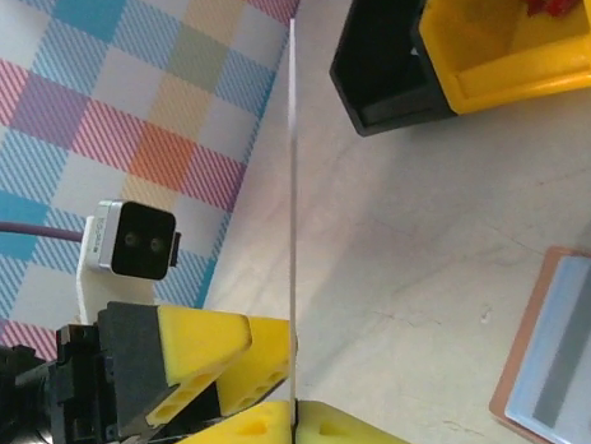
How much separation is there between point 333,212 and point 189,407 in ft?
1.010

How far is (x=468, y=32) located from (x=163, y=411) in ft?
1.048

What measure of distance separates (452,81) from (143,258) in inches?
9.49

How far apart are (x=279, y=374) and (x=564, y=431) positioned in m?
0.145

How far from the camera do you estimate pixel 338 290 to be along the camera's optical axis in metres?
0.473

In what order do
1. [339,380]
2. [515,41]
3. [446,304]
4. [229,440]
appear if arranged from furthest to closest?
[339,380] → [515,41] → [446,304] → [229,440]

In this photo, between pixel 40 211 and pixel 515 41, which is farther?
pixel 40 211

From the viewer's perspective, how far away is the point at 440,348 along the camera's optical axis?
345mm

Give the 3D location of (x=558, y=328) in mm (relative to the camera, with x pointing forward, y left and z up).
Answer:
(267, -141, -57)

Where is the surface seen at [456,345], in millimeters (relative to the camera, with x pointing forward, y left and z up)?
(334, -108, -83)

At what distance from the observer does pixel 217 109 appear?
2.783ft

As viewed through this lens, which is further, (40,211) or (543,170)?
(40,211)

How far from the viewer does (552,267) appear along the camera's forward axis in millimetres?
292

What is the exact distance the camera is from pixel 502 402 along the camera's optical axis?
0.941ft

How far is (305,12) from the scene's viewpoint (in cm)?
81.6

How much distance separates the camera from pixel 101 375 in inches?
9.14

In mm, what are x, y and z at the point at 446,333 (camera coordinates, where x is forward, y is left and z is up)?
(345, -104, -77)

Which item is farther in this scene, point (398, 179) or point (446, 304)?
point (398, 179)

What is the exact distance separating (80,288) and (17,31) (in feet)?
1.980

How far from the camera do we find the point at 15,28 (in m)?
0.707

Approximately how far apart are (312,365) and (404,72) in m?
0.294

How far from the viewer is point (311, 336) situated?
19.02 inches

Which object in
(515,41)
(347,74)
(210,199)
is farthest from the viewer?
(210,199)
